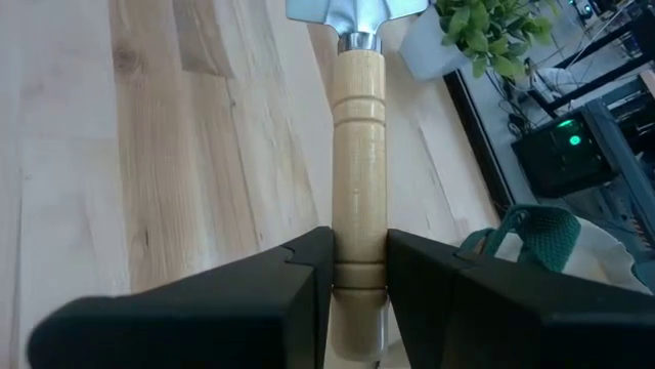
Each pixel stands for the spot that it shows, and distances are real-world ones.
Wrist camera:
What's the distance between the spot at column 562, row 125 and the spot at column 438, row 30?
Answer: approx 2.69 metres
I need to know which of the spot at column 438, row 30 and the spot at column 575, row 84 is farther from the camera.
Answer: The spot at column 575, row 84.
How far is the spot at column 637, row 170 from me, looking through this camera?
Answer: I'd say 2.34 metres.
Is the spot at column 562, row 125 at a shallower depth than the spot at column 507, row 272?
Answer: Nope
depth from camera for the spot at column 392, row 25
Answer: Close to 0.45 metres.
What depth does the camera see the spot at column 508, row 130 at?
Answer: 2.75 metres from the camera.
